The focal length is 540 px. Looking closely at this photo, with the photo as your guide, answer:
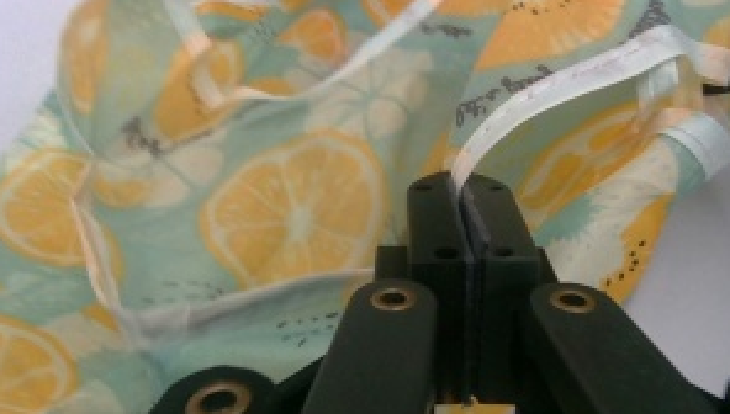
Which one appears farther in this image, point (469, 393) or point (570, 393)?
point (469, 393)

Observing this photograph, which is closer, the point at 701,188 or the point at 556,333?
the point at 556,333

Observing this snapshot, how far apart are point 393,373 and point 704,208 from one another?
10.00 inches

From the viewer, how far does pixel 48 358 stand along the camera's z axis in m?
0.16

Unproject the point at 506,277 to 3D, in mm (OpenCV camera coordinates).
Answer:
(22, 11, 82)

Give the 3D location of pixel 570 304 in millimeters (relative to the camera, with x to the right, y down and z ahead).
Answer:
(31, 14, 76)

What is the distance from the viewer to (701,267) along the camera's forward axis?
0.23 meters

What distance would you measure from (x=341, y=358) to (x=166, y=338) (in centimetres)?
11.8

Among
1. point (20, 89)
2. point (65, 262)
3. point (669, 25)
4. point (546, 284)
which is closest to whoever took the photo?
point (546, 284)

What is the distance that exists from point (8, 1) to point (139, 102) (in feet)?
0.48

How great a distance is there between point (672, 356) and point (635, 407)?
0.18m

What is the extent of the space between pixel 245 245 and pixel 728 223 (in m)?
0.23

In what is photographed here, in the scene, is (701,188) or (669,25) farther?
(701,188)

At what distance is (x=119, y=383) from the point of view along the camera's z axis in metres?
0.16

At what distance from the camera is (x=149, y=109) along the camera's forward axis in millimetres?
193

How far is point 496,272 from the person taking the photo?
0.269 feet

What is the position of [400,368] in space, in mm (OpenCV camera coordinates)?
(4, 19, 63)

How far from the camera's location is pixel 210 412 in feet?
0.20

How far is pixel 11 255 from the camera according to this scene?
18.4 centimetres

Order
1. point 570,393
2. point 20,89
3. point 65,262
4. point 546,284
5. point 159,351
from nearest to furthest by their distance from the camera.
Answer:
1. point 570,393
2. point 546,284
3. point 159,351
4. point 65,262
5. point 20,89

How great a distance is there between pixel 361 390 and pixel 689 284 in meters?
0.22

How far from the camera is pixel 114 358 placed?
0.17 meters

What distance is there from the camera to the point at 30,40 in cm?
27.0
